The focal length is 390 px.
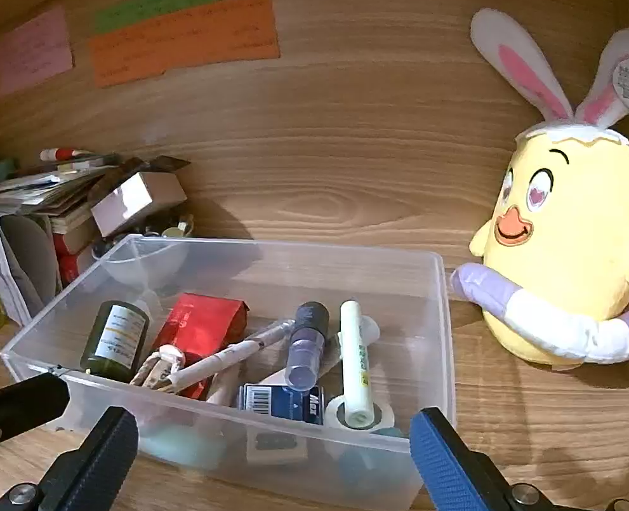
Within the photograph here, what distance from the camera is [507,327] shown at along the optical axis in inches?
8.68

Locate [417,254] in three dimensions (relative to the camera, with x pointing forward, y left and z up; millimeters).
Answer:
(269, -72, 2)

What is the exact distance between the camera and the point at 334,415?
0.676 feet

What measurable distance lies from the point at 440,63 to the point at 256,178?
21.0 cm

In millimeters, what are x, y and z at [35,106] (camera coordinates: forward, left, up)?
(381, 342, 206)

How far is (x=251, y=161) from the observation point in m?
0.380

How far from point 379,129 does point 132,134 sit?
260 millimetres

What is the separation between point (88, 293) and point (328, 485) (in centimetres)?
21.9

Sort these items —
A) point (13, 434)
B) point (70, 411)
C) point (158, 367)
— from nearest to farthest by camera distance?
point (13, 434), point (70, 411), point (158, 367)

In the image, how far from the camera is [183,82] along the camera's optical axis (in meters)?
0.351

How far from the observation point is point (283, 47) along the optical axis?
32.2 cm

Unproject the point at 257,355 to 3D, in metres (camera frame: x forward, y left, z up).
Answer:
(0.290, 0.043, -0.076)

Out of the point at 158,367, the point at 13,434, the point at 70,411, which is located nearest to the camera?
the point at 13,434

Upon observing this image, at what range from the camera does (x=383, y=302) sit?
291mm

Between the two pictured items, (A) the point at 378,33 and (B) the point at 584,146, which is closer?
(B) the point at 584,146

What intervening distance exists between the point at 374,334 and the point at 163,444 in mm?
166

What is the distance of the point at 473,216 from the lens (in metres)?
0.359

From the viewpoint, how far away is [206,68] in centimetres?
34.1

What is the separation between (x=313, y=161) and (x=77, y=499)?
0.343m

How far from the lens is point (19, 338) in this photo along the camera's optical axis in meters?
0.194

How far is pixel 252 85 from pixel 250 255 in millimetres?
169

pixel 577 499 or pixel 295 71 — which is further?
pixel 295 71

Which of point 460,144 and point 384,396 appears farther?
point 460,144
